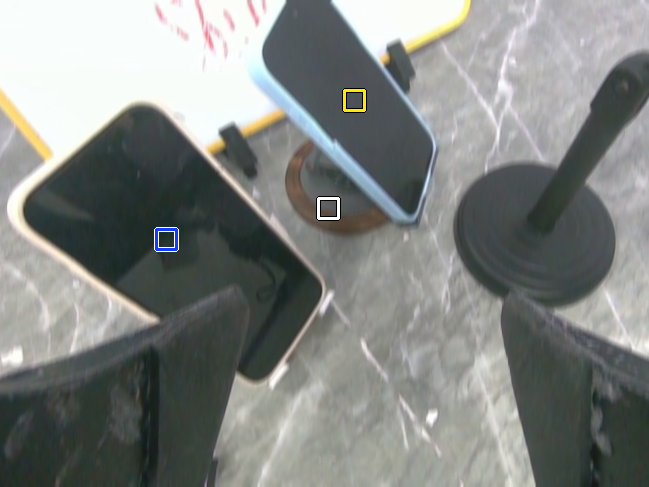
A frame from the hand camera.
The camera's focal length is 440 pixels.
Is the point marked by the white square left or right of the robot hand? left
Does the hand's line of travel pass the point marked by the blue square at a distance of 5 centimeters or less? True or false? false
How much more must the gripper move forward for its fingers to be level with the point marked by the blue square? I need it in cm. 4.4
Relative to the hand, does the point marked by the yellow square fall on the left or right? left
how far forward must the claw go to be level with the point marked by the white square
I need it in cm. 13.7
